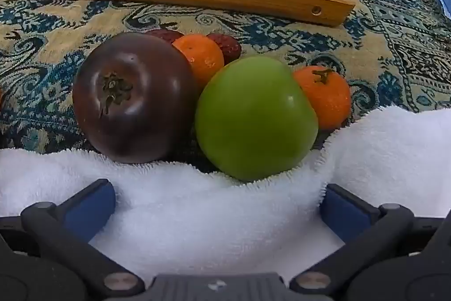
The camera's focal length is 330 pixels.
1. In this wrist photo, which way must the dark purple tomato @ (134, 93) be shifted sideways to sit at the horizontal centre?
right
2. Which side of the green tomato @ (255, 119) is the dark purple tomato @ (134, 93) on in the image, left or right?
left
3. Is the green tomato @ (255, 119) too wide for the fingers, given they open to 10 cm? Yes or no?
No
